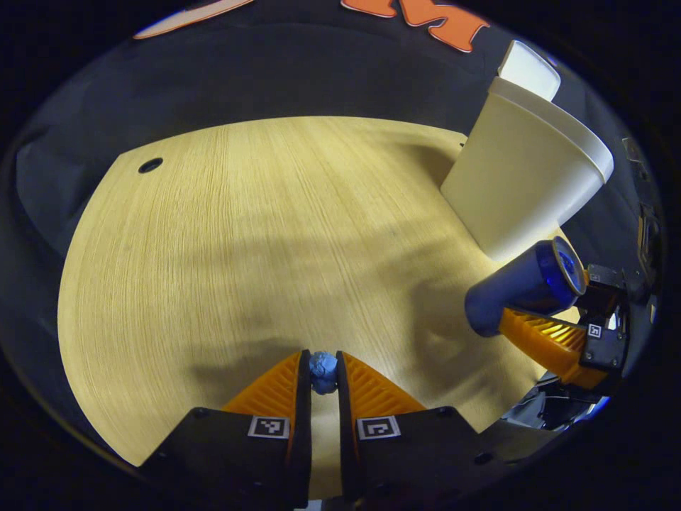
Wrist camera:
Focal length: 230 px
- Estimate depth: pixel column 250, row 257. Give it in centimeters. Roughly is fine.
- 20 cm
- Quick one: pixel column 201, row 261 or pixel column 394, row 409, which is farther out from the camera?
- pixel column 201, row 261
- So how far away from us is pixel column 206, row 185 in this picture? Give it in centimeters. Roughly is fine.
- 24 cm
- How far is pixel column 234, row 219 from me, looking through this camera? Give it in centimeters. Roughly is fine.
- 22 cm
